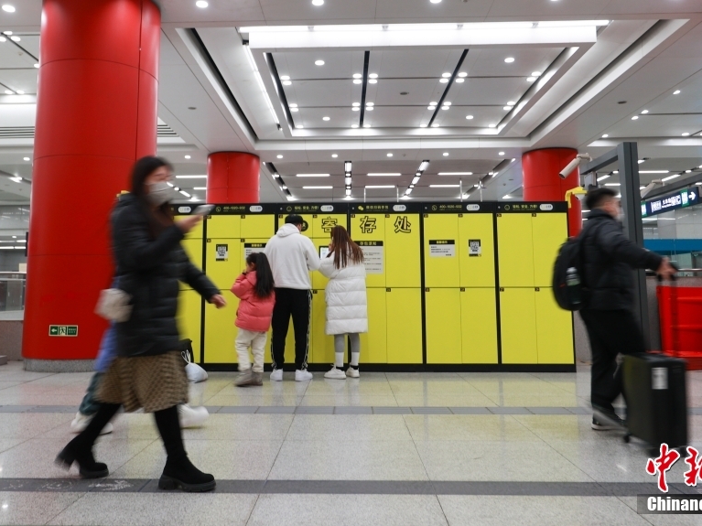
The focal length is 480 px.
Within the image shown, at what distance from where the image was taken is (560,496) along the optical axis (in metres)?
2.13

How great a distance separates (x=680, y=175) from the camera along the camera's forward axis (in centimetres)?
1966

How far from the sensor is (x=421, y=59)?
1037 centimetres

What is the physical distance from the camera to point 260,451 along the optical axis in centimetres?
288

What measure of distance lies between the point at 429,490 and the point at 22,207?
99.5 feet

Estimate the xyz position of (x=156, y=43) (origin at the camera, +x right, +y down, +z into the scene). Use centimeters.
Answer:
(-302, -341, 766)

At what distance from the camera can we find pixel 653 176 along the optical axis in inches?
787

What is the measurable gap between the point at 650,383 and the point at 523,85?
10849 millimetres

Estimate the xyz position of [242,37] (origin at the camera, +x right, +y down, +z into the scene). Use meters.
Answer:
(-2.19, -4.55, 9.86)

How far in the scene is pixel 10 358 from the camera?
744 centimetres

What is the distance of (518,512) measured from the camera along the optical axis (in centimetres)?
198

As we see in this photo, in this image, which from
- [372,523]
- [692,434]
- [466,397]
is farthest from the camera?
[466,397]

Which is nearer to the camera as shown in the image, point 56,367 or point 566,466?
point 566,466

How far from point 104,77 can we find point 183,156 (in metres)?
10.3

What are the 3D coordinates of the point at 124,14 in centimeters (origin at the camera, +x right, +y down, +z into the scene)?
(-321, -354, 703)

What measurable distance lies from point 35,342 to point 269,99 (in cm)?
840

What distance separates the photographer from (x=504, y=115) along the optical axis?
13814 mm

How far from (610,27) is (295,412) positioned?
379 inches

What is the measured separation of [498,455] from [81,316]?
18.5ft

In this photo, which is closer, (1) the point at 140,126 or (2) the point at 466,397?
(2) the point at 466,397

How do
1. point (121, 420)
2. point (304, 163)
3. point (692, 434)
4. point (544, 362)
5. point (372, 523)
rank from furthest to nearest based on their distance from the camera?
point (304, 163), point (544, 362), point (121, 420), point (692, 434), point (372, 523)

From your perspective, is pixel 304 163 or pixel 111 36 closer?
pixel 111 36

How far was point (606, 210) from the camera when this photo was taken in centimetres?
310
